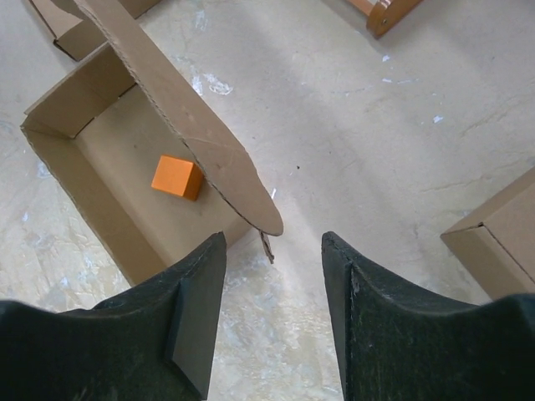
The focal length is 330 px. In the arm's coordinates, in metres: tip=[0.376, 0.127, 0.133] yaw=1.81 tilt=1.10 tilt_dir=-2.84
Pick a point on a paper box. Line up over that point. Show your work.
Paper box: at (77, 37)
Going straight down, the gripper lands at: (290, 255)
Error right in the picture ≈ -0.199 m
Error up in the picture ≈ 0.206 m
Picture right, in the arm's axes = (cos(yaw), sin(yaw)) = (cos(1.81), sin(1.81)) = (-0.237, 0.972)
Picture up, in the arm's axes = (-sin(yaw), cos(yaw)) = (-0.972, -0.237)
Move = error right · picture right + error up · picture up = -0.199 · (-0.237, 0.972) + 0.206 · (-0.972, -0.237) = (-0.153, -0.242) m
Target = tip + move = (0.376, 0.127) + (-0.153, -0.242) = (0.223, -0.115) m
Distance to move = √((-0.153)² + (-0.242)²) = 0.286 m
Lined up to begin with (within 0.02 m)? 0.286 ≥ 0.02, so no
